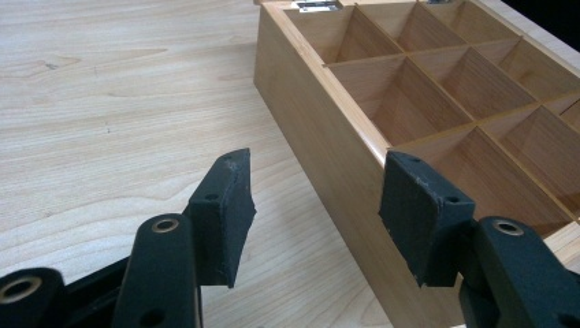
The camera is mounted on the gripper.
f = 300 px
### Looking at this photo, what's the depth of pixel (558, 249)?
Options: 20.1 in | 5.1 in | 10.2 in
5.1 in

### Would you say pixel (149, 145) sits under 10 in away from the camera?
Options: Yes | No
Yes

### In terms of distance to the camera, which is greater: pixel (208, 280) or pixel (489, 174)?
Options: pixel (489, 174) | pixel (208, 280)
pixel (489, 174)

